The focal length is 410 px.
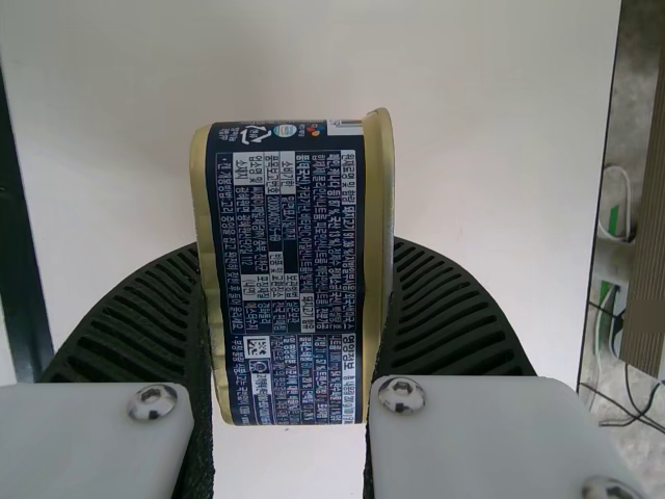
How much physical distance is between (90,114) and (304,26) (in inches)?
4.22

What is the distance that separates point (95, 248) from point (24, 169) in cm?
4.6

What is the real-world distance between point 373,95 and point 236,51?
6.9 centimetres

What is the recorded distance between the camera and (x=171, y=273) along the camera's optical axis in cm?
10.1

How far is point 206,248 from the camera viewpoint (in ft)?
0.31

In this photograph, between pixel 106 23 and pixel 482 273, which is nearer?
pixel 106 23

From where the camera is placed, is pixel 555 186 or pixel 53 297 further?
pixel 555 186

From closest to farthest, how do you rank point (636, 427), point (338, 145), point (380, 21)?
point (338, 145), point (380, 21), point (636, 427)

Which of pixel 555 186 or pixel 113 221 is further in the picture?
pixel 555 186

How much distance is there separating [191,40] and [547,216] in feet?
0.70

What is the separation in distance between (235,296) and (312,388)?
3.1cm

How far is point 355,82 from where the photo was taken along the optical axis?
0.666 ft

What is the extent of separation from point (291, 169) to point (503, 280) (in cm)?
19.0

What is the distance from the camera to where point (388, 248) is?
96 millimetres

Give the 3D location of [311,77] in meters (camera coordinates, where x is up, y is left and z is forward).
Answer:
(0.084, 0.011, 0.199)

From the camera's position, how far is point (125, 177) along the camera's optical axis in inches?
7.53

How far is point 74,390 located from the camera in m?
0.06

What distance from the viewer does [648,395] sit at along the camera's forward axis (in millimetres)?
829

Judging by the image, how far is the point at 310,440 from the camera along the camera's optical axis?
24.1cm

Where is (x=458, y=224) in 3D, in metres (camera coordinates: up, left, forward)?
(0.014, -0.070, 0.229)

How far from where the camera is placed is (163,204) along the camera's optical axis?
0.20 m

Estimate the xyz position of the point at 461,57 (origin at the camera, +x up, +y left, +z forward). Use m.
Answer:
(0.099, -0.066, 0.209)

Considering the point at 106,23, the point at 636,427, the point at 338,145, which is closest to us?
the point at 338,145
